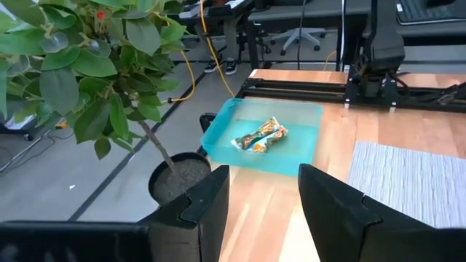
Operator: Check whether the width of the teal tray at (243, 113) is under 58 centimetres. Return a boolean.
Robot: True
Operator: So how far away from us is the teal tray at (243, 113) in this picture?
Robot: 70.0 centimetres.
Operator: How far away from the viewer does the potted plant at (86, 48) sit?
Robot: 19.5 centimetres.
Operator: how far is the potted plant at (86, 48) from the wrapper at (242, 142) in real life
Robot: 43.6 centimetres.
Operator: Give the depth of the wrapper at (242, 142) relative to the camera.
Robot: 59.7 centimetres.
